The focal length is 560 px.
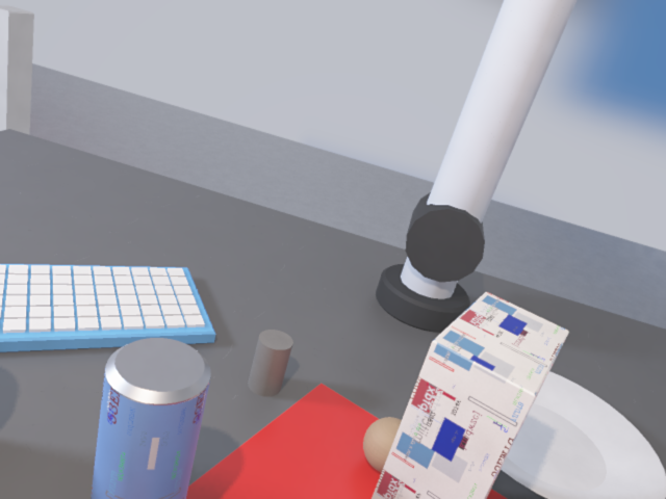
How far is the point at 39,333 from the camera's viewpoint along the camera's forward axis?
1.552 feet

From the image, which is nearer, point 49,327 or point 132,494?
point 132,494

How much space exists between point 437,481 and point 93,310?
0.351 m

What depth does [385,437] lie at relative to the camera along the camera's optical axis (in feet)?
1.406

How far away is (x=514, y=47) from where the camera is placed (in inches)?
22.36

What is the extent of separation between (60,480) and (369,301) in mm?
416

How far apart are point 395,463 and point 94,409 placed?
242 mm

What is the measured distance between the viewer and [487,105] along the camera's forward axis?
1.946ft

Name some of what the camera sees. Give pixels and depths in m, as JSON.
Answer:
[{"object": "cylinder", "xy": [270, 363], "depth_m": 0.480}, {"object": "plate", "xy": [582, 449], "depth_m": 0.534}]

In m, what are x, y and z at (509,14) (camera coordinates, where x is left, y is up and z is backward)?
(-0.179, 0.239, -0.567)

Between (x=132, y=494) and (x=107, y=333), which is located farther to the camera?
(x=107, y=333)

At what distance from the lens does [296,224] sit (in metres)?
0.883

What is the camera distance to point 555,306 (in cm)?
84.7

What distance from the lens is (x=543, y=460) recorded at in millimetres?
506

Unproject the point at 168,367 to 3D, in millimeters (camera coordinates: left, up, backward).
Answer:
(85, -61, -289)

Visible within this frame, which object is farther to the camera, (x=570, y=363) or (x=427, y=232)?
(x=570, y=363)

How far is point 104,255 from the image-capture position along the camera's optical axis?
0.646 m

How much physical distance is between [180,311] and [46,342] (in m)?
0.125
